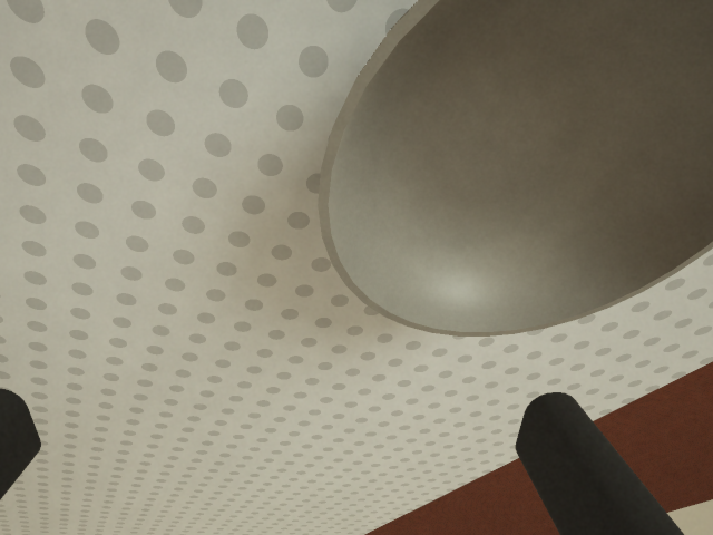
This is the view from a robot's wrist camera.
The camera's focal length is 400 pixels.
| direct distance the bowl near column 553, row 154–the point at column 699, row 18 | 5 cm |
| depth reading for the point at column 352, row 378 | 26 cm |
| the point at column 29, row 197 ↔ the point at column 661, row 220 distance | 24 cm |
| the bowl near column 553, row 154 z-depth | 15 cm |
